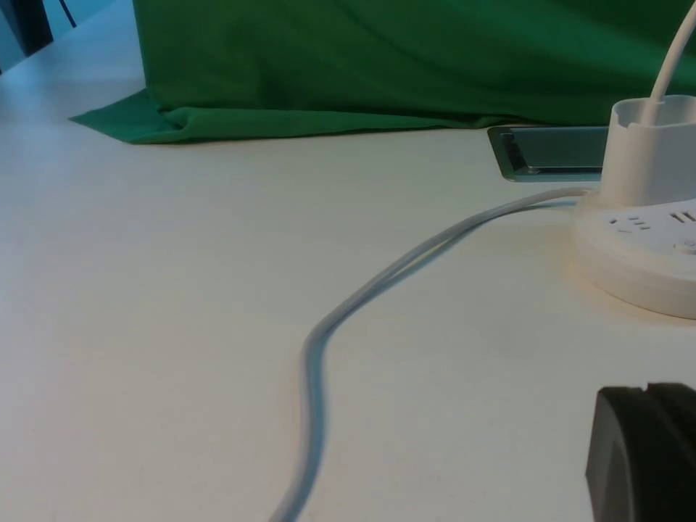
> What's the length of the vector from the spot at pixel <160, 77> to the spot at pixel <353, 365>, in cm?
41.5
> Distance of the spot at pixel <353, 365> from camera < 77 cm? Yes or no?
Yes.
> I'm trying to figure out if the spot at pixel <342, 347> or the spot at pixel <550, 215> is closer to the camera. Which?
spot at pixel <342, 347>
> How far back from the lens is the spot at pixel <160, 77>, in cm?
65.2
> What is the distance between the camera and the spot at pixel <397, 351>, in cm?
36.9
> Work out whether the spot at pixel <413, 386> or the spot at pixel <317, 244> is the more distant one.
spot at pixel <317, 244>
